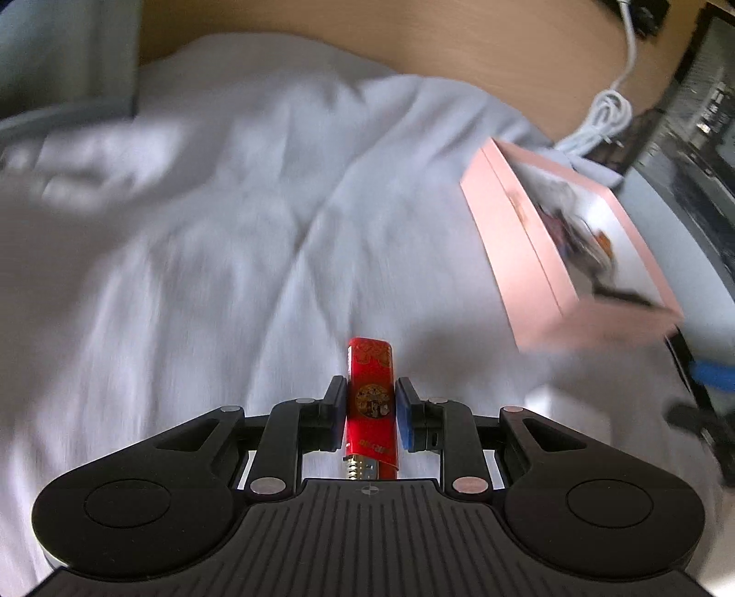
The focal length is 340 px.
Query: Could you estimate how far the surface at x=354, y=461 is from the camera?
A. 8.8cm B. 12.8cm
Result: B
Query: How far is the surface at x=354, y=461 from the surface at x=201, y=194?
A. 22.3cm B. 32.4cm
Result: A
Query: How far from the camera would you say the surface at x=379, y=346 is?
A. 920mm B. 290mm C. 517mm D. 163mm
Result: D
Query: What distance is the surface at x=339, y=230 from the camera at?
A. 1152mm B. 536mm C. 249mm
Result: C
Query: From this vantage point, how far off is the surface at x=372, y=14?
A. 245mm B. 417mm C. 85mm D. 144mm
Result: A
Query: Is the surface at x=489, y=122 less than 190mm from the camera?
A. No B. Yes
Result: A
